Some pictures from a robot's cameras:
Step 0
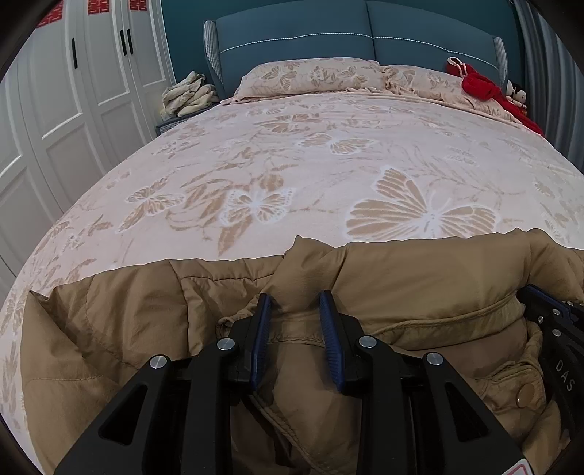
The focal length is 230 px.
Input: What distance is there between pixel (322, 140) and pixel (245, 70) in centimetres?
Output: Roughly 108.3 centimeters
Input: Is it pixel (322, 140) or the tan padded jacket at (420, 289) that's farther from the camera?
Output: Pixel (322, 140)
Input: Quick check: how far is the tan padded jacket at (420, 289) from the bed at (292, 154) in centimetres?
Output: Roughly 23.1 centimeters
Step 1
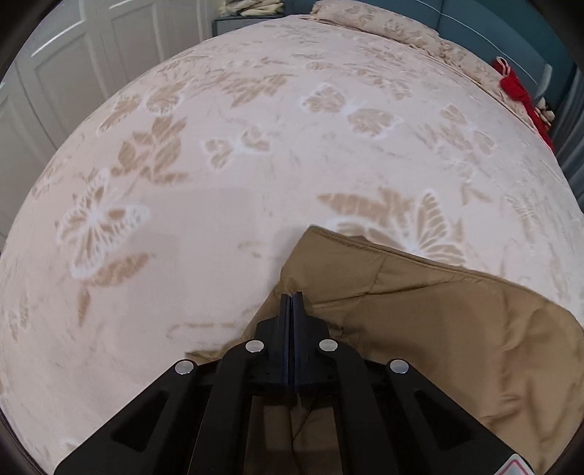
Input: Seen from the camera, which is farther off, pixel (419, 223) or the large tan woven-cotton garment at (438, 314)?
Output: Pixel (419, 223)
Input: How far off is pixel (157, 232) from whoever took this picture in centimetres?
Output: Roughly 14.1 centimeters
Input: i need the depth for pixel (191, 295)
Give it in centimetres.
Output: Roughly 12.5 centimeters
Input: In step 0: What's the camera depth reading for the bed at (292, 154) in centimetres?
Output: Roughly 27.2 centimeters
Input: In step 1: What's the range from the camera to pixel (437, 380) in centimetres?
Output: Roughly 10.8 centimeters
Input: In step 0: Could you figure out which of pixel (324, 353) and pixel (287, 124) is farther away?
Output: Pixel (287, 124)
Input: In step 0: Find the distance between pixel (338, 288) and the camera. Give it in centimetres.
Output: Roughly 11.8 centimeters
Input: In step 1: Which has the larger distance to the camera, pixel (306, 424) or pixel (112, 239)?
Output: Pixel (112, 239)
